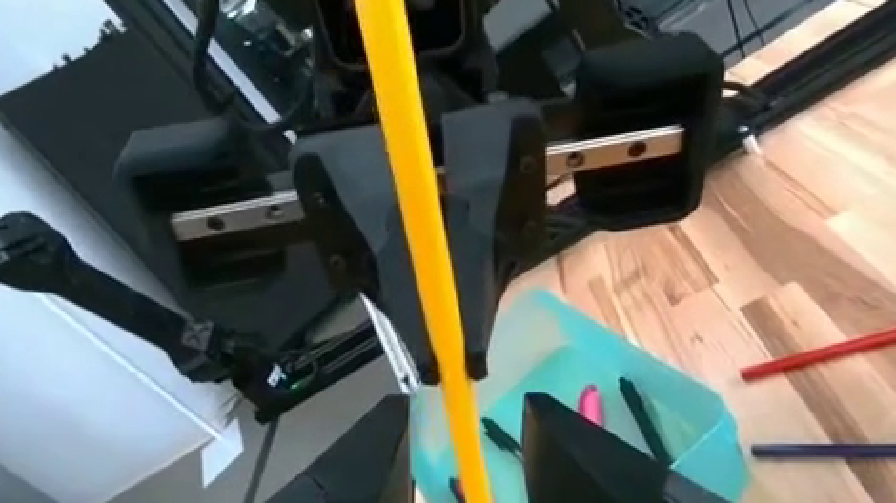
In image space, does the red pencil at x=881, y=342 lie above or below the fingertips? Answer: Above
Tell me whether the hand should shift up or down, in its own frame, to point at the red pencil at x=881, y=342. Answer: Down
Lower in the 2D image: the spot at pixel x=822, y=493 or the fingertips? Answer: The spot at pixel x=822, y=493
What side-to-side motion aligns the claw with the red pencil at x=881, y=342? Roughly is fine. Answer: Right 11 inches
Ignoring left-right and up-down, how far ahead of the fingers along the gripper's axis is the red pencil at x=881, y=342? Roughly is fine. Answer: Approximately 10 inches
